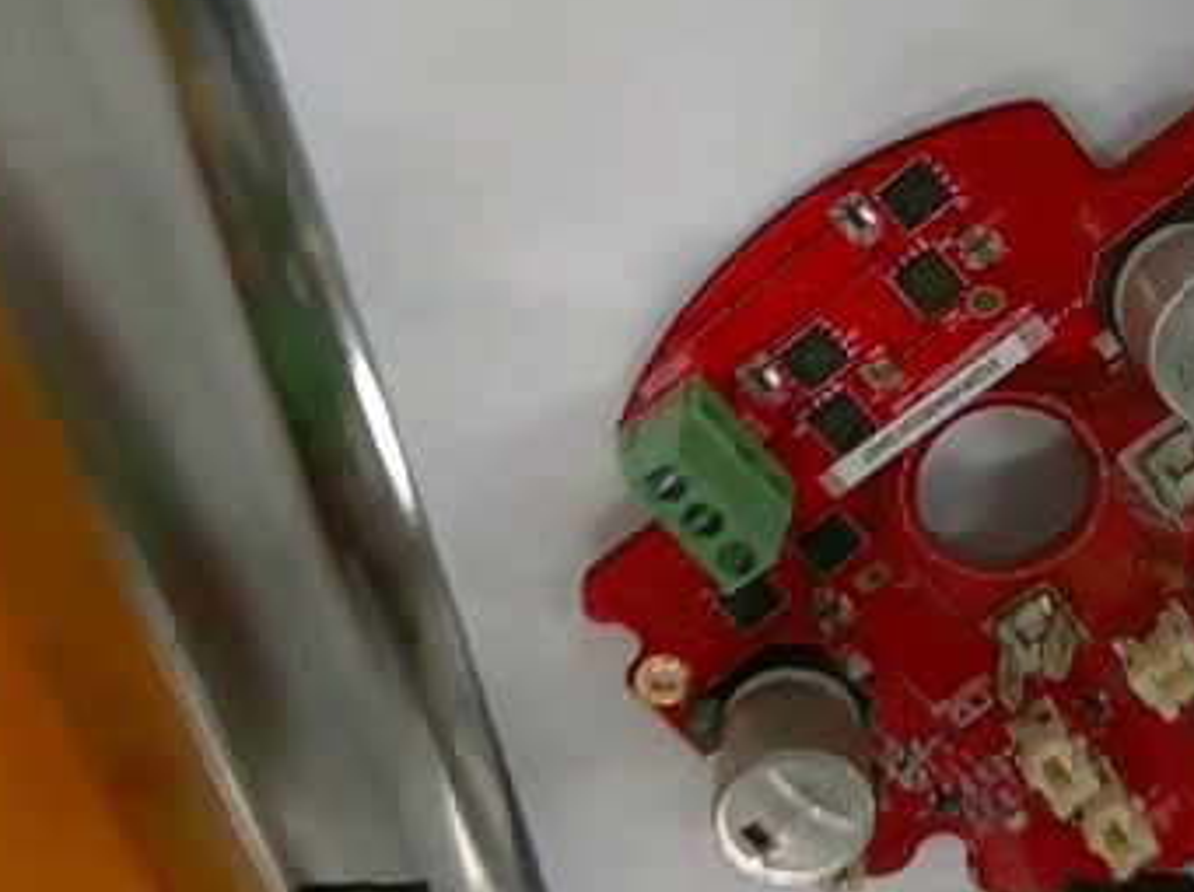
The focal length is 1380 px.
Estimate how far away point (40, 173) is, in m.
0.105
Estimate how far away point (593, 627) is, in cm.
15.2
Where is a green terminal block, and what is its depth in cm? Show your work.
Location: (695, 466)
Endpoints: (647, 412), (774, 557)
Size in the image = sqrt((774 - 647)^2 + (557 - 412)^2) = 193 px
Actual size ≈ 1.9 cm
Distance from the camera = focal length * actual size / size in the image = 1380 * 1.9 / 193 = 13.6 cm
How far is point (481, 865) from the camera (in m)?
0.158
